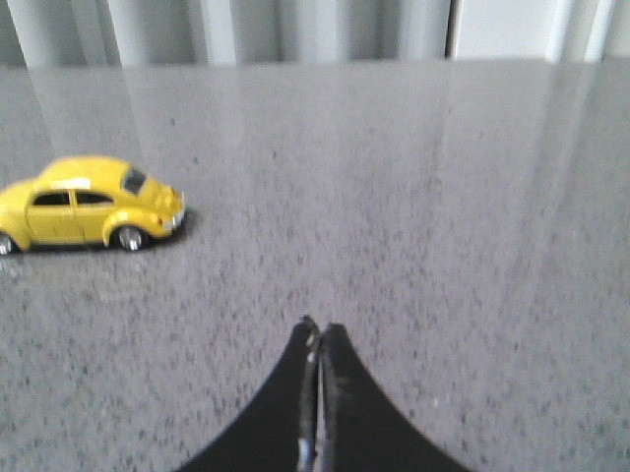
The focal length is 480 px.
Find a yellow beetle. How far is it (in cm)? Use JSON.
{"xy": [86, 199], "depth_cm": 25.2}
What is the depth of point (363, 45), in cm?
63.0
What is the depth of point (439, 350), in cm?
19.8
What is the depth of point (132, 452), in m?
0.162
